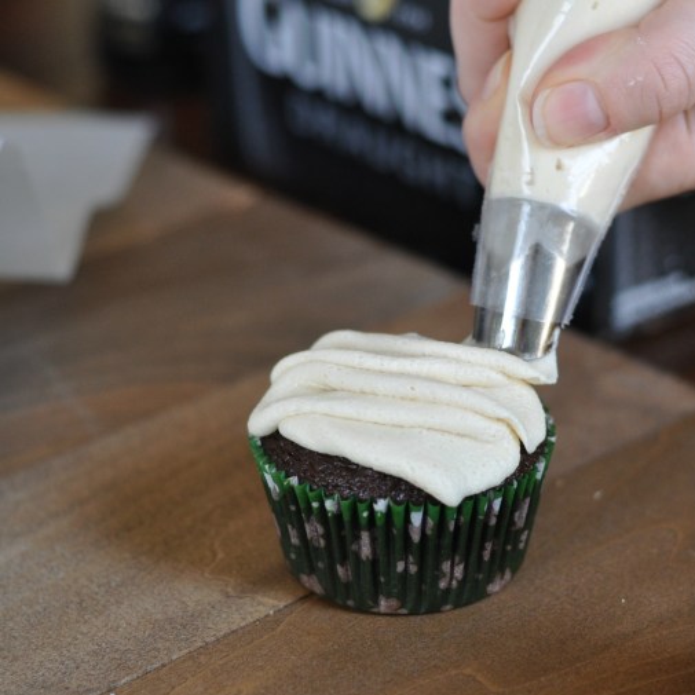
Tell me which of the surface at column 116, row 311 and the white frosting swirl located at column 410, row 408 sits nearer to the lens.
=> The white frosting swirl located at column 410, row 408.
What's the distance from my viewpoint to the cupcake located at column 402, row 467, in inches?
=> About 17.5 inches.
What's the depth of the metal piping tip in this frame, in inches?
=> About 18.8 inches.
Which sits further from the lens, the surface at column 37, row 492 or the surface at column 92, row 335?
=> The surface at column 92, row 335.
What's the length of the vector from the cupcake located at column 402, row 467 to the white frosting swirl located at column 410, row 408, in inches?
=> About 0.7 inches.
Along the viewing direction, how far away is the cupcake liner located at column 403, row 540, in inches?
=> About 18.1 inches.
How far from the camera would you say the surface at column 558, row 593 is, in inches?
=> About 18.8 inches.
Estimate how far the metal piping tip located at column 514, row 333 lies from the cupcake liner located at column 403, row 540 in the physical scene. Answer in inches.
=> About 2.2 inches.
